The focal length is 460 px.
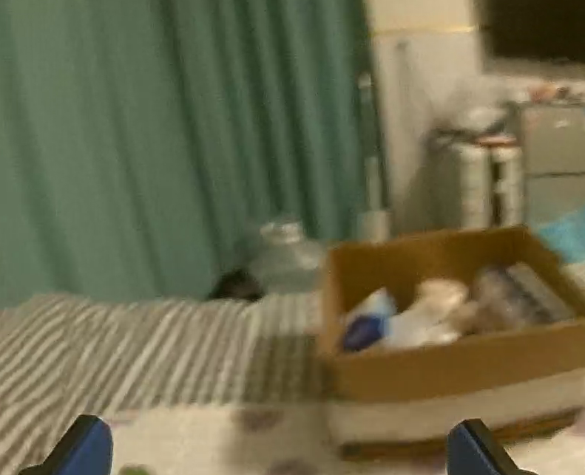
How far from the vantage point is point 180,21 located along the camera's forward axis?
6.282ft

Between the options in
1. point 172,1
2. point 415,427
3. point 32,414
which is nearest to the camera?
point 415,427

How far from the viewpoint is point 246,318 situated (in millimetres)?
526

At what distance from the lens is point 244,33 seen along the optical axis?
6.612 ft

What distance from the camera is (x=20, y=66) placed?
90.1cm

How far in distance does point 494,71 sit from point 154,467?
2.165 meters

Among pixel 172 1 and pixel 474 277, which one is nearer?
pixel 474 277

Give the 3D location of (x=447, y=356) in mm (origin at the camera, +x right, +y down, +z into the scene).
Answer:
(99, 73, 271)

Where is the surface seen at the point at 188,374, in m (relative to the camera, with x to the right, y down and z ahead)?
(-0.105, 0.136, 0.435)

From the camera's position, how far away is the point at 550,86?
6.030ft

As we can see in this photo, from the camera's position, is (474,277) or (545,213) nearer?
(474,277)

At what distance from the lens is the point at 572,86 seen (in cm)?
188.0

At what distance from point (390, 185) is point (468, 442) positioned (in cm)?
213.4

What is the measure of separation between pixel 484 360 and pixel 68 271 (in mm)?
1040

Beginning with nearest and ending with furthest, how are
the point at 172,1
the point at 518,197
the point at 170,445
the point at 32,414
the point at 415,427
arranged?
the point at 415,427 → the point at 170,445 → the point at 32,414 → the point at 518,197 → the point at 172,1

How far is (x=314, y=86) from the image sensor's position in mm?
2093

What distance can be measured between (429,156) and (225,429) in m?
1.944

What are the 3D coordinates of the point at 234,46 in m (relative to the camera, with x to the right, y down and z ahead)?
(-0.262, -0.910, 2.023)

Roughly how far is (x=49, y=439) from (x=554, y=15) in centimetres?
240.4

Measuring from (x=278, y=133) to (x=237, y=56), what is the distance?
16.72 inches

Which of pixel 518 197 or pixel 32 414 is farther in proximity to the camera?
pixel 518 197

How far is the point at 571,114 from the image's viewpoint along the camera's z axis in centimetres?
160.9

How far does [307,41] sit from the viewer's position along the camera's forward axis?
79.65 inches
